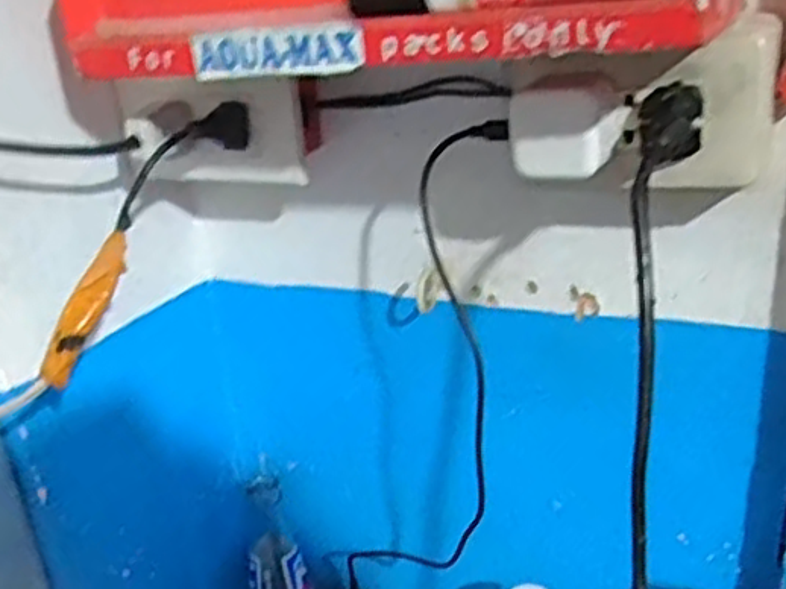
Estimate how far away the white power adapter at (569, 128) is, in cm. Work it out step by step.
Edges: (507, 119), (628, 119)
Physical size ~ 5.9 cm
Apparent size = 628 - 507 = 121 px
Focal length ~ 880 px
Distance from the camera = focal length * physical size / apparent size = 880 * 5.9 / 121 = 42.9 cm
